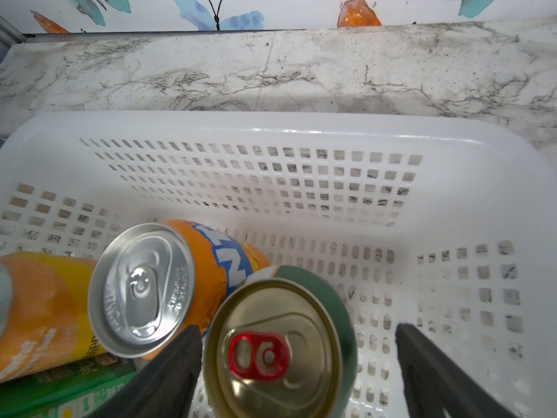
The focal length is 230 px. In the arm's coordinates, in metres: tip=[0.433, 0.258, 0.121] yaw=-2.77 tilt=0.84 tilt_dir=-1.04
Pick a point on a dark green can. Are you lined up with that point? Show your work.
Dark green can: at (275, 347)
Going straight down, the gripper lands at: (294, 341)
Error right in the picture ≈ -0.004 m
Error up in the picture ≈ 0.000 m
Picture right, in the arm's axes = (cos(yaw), sin(yaw)) = (cos(-2.77), sin(-2.77)) = (-0.932, -0.363)
Picture up, in the arm's axes = (-sin(yaw), cos(yaw)) = (0.363, -0.932)
Move = error right · picture right + error up · picture up = -0.004 · (-0.932, -0.363) + 0.000 · (0.363, -0.932) = (0.004, 0.001) m
Goal = tip + move = (0.433, 0.258) + (0.004, 0.001) = (0.437, 0.259) m
Distance to move = √(0.004² + 0.001²) = 0.004 m
Lined up (within 0.02 m)? 0.004 < 0.02, so yes
